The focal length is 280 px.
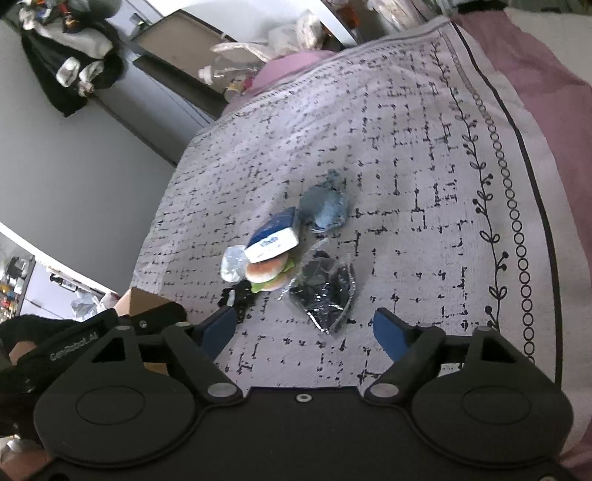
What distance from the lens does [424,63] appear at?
33.0 centimetres

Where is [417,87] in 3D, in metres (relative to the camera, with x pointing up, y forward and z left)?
(0.220, 0.317, -0.159)

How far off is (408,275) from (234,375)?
0.20 m

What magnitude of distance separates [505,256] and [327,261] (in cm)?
15.4

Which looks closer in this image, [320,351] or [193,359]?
[193,359]

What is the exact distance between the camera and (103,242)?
1215mm

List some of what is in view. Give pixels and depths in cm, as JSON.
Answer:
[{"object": "burger", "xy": [266, 272], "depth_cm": 26.3}]

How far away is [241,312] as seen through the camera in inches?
11.88

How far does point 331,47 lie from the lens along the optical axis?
638 millimetres

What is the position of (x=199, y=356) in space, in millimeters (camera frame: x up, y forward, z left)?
(-32, 70, 29)

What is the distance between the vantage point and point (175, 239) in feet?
1.65

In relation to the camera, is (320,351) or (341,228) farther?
(341,228)

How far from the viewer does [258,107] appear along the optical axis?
555mm

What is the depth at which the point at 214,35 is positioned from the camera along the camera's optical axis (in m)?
0.84

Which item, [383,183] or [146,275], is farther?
[146,275]

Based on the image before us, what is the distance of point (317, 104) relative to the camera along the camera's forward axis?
1.389 ft

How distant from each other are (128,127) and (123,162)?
0.779ft

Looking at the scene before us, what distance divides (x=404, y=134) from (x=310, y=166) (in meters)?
0.12
